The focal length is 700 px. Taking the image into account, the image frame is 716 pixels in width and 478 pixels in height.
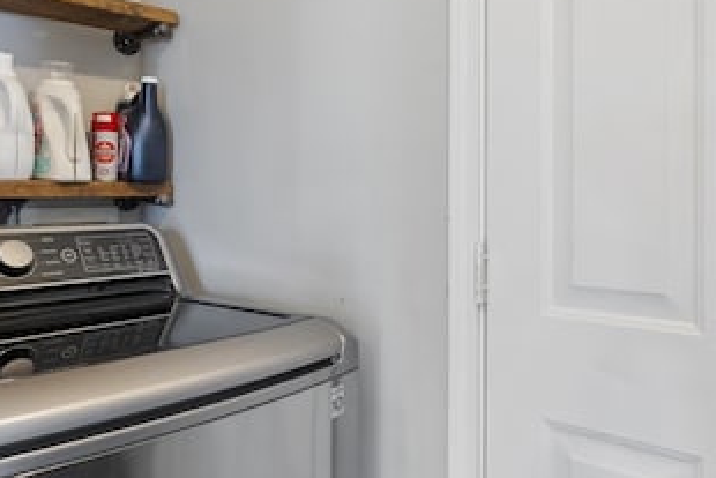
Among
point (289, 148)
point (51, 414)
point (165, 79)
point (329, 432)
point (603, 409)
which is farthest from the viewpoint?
point (165, 79)

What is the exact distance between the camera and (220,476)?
3.52ft

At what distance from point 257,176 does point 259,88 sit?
0.20 m

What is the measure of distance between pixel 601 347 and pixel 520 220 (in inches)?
9.5

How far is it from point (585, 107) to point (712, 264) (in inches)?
11.9

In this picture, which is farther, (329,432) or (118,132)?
(118,132)

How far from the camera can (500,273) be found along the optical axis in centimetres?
119

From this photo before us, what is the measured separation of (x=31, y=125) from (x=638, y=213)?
1.28m

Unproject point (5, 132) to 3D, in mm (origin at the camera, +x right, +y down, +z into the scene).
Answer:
(-752, -231, 1511)

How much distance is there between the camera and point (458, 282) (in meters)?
1.23

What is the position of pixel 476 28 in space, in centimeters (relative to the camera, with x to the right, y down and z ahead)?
(21, -37, 119)

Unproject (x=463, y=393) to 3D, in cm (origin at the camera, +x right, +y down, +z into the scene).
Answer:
(19, 27, 124)

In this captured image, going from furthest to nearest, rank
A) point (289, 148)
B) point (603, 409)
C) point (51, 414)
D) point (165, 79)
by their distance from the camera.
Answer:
1. point (165, 79)
2. point (289, 148)
3. point (603, 409)
4. point (51, 414)

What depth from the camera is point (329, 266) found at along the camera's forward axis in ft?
4.76

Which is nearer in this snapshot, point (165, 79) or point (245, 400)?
point (245, 400)

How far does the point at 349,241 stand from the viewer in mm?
1412

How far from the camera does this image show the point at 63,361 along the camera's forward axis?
3.44ft

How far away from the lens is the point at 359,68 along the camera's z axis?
1379mm

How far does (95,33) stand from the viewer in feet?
6.00

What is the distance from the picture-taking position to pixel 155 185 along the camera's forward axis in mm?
1784

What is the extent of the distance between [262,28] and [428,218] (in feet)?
2.07

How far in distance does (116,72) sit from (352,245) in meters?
0.93

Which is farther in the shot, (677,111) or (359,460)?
(359,460)
